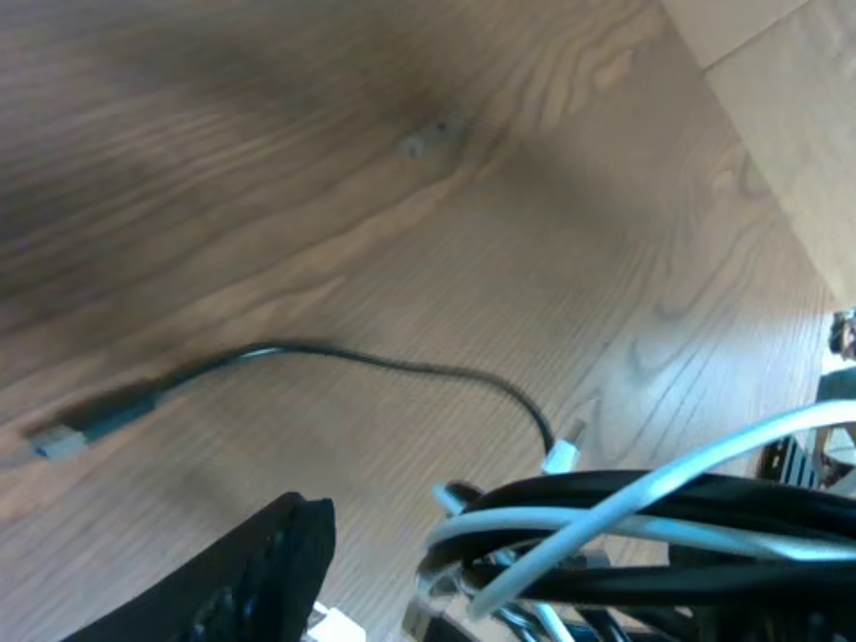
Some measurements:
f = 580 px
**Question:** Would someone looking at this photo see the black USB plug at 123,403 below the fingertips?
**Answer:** no

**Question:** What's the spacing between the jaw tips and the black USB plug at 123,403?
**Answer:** 0.214 meters

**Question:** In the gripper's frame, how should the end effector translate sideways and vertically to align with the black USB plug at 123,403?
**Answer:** 0.159 meters to the left, 0.064 meters down

